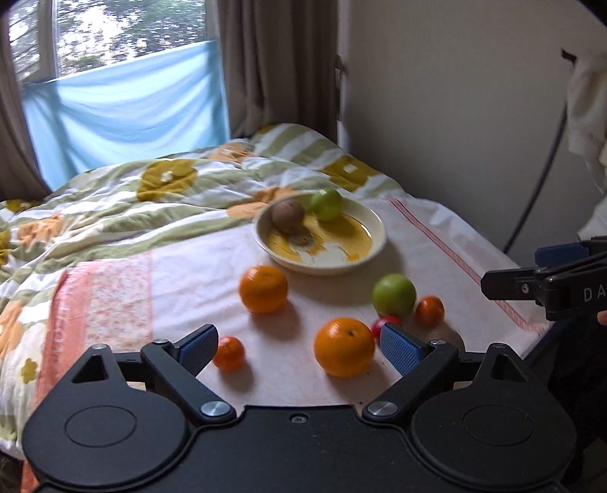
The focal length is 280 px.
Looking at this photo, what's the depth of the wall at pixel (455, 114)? 80.1 centimeters.
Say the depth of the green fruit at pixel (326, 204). 45.4 centimeters.
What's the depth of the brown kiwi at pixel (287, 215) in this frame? 43.1 centimeters.
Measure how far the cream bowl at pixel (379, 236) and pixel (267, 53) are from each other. 115.9 centimeters.
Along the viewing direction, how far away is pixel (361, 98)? 124.3 centimeters.
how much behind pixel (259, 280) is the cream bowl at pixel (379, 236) 9.4 centimeters.
